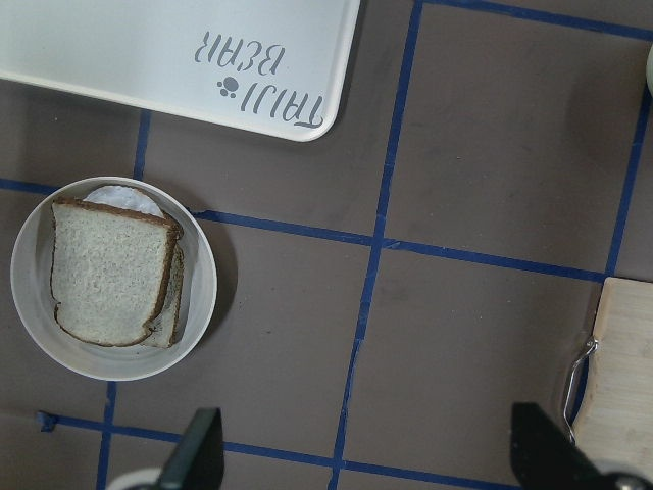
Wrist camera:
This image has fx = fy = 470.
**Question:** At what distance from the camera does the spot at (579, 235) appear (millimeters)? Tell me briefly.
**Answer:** 474 mm from the camera.

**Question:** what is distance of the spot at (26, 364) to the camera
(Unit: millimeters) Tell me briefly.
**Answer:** I'd estimate 494 mm.

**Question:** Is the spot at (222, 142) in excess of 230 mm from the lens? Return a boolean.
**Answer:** True

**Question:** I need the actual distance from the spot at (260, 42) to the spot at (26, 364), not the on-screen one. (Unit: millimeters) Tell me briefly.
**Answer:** They're about 412 mm apart.

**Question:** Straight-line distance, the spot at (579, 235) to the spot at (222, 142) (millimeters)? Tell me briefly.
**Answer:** Around 368 mm.

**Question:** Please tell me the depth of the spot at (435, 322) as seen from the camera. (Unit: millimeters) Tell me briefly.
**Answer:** It's 484 mm away.

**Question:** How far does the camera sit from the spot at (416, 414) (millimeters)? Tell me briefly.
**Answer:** It's roughly 495 mm from the lens.

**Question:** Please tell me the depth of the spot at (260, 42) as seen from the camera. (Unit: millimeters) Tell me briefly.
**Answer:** Maybe 453 mm.

